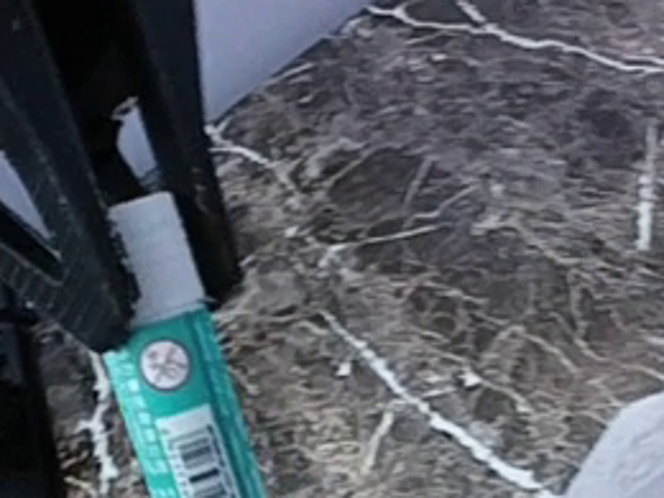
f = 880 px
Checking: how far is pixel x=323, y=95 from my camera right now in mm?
about 622 millimeters
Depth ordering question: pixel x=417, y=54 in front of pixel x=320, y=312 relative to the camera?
no
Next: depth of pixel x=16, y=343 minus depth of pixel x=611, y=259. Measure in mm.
about 189 millimeters
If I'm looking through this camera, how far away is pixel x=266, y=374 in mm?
about 461 millimeters
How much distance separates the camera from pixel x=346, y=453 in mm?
about 401 millimeters
